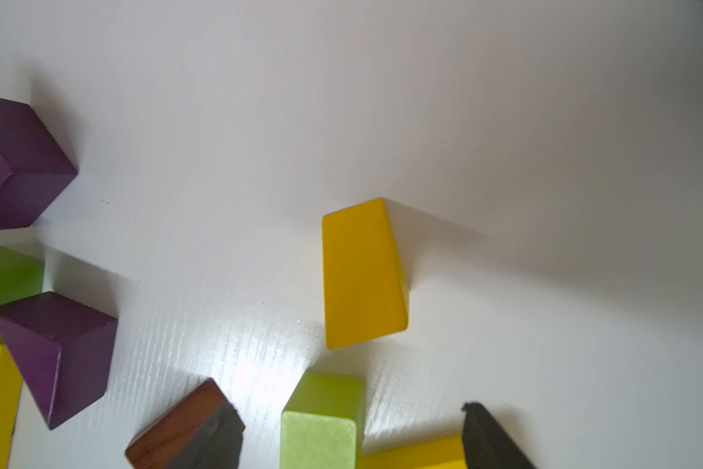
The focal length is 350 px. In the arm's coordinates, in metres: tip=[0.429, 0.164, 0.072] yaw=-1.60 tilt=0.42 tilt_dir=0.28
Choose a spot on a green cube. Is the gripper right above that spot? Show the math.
Green cube: at (325, 407)
Going straight down, the gripper lands at: (365, 338)
Error right in the image ≈ -0.013 m
Error up in the image ≈ -0.017 m
Image right, in the arm's axes = (cos(yaw), sin(yaw)) = (cos(-1.60), sin(-1.60)) = (-0.029, -1.000)
Image up, in the arm's axes = (-sin(yaw), cos(yaw)) = (1.000, -0.029)
Move = error right × image right + error up × image up = -0.013 × (-0.029, -1.000) + (-0.017) × (1.000, -0.029) = (-0.017, 0.013) m
Target = tip + move = (0.429, 0.164) + (-0.017, 0.013) = (0.412, 0.177) m
Length of the move = √((-0.017)² + 0.013²) = 0.021 m
Lined up (within 0.02 m)? 0.021 ≥ 0.02, so no
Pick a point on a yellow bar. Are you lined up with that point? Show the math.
Yellow bar: at (366, 291)
Going straight down, the gripper lands at: (365, 338)
Error right in the image ≈ 0.002 m
Error up in the image ≈ 0.028 m
Image right, in the arm's axes = (cos(yaw), sin(yaw)) = (cos(-1.60), sin(-1.60)) = (-0.029, -1.000)
Image up, in the arm's axes = (-sin(yaw), cos(yaw)) = (1.000, -0.029)
Move = error right × image right + error up × image up = 0.002 × (-0.029, -1.000) + 0.028 × (1.000, -0.029) = (0.028, -0.003) m
Target = tip + move = (0.429, 0.164) + (0.028, -0.003) = (0.457, 0.161) m
Length of the move = √(0.028² + (-0.003)²) = 0.028 m
Lined up (within 0.02 m)? 0.028 ≥ 0.02, so no
